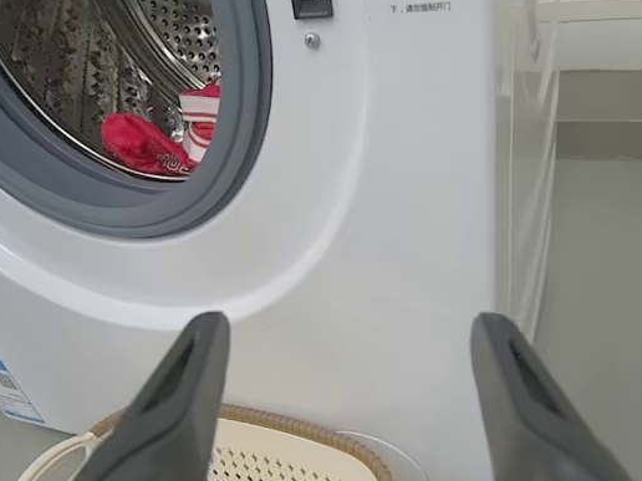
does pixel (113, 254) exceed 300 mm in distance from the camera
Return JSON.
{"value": true}
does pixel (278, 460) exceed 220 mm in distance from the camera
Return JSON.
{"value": true}
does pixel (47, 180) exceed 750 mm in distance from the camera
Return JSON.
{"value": false}
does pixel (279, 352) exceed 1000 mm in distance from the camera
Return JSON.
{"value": false}
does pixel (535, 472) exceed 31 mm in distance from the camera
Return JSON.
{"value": true}
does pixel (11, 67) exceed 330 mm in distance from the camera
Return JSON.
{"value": true}
